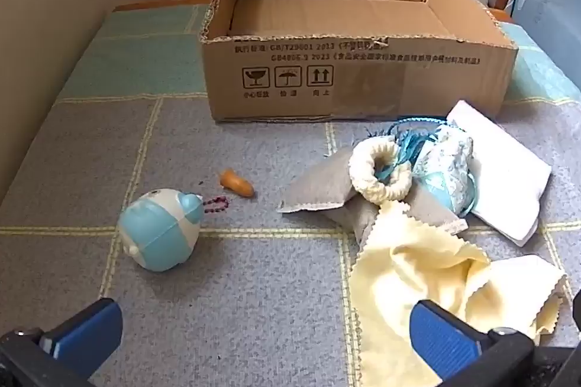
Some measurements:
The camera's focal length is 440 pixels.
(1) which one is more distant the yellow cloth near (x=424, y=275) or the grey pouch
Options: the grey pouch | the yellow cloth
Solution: the grey pouch
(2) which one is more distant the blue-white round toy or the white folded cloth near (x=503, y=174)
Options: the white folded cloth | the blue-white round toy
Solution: the white folded cloth
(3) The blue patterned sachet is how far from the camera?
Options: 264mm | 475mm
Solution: 264mm
